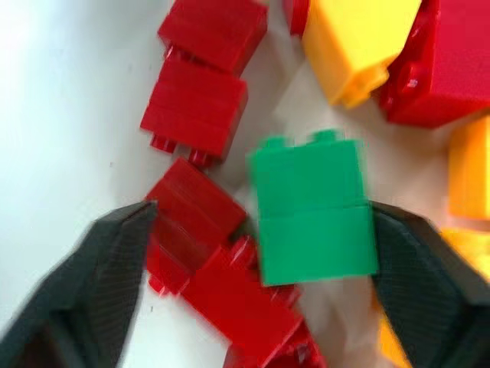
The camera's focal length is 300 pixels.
Grasp planning: width of the green block? [metres] A rough figure will do. Answer: 0.03
Tell me the distance between the camera and the green block. [metres] A rough figure will do. Answer: 0.09
